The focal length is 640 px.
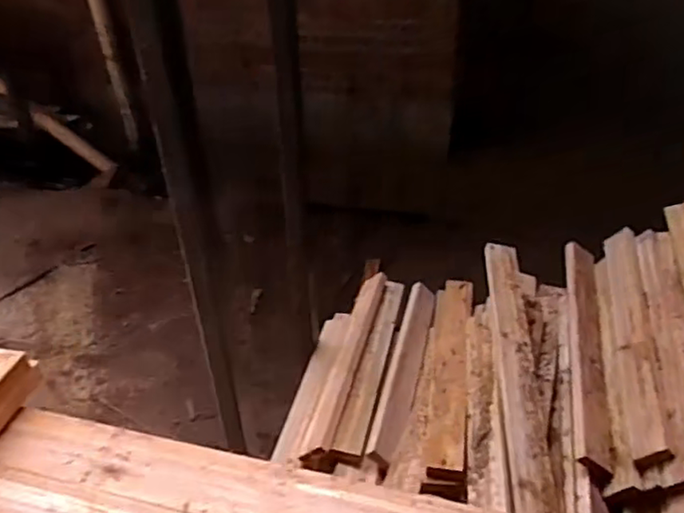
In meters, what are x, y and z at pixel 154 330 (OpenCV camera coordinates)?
(-0.623, 0.247, 2.132)

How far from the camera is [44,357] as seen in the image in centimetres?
202.6

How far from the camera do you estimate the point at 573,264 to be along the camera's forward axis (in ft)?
3.85

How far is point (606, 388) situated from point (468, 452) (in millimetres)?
246

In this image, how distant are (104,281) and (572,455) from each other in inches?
73.44

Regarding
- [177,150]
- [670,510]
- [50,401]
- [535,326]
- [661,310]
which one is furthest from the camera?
[50,401]

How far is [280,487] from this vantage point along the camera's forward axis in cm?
45.1

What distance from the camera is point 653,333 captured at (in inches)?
39.81

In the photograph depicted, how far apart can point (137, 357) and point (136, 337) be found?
8.7 cm

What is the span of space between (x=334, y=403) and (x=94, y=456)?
0.63m

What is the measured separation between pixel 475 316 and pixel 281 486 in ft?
2.67

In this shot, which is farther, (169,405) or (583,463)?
(169,405)

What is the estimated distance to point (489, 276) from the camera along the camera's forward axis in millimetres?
1172

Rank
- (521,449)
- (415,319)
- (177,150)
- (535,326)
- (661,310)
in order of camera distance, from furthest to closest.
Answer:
(415,319)
(535,326)
(661,310)
(521,449)
(177,150)

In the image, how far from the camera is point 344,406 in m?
1.07

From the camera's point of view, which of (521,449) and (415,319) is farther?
(415,319)

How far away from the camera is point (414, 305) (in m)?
1.34

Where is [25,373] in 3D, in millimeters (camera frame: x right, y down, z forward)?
(-254, 94, 518)

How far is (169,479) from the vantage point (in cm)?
46.2

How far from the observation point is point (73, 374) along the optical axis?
1.99 metres

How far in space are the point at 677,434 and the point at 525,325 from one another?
0.30 metres

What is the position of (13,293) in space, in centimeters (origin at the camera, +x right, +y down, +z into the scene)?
(-116.8, 13.4, 229.4)

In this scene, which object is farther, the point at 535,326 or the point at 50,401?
the point at 50,401
